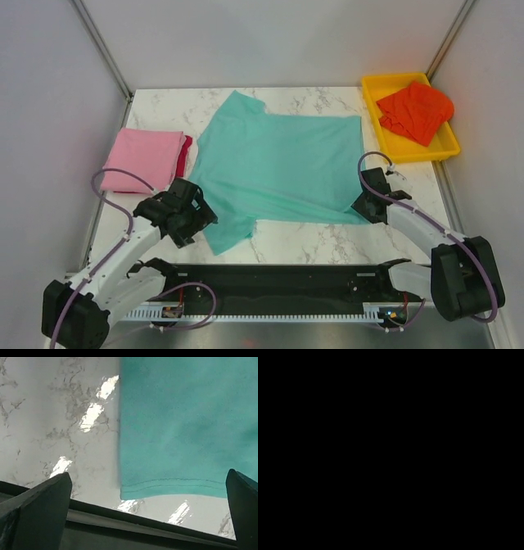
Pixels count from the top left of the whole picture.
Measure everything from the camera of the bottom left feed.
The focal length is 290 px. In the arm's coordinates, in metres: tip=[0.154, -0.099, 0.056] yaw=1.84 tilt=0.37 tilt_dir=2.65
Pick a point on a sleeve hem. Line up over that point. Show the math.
Sleeve hem: at (219, 479)
Going straight down, the gripper lands at: (127, 430)
Error right in the picture ≈ 0.075 m
Error up in the picture ≈ -0.062 m
Picture right, in the arm's axes = (cos(yaw), sin(yaw)) = (cos(1.84), sin(1.84)) = (-0.266, 0.964)
Picture up, in the arm's axes = (-sin(yaw), cos(yaw)) = (-0.964, -0.266)
Move = error right · picture right + error up · picture up = 0.075 · (-0.266, 0.964) + (-0.062) · (-0.964, -0.266) = (0.040, 0.089) m
Goal = tip + move = (0.154, -0.099) + (0.040, 0.089) = (0.194, -0.010) m
Distance to move = √(0.040² + 0.089²) = 0.098 m
Lined up already (within 0.02 m)? 0.098 ≥ 0.02, so no
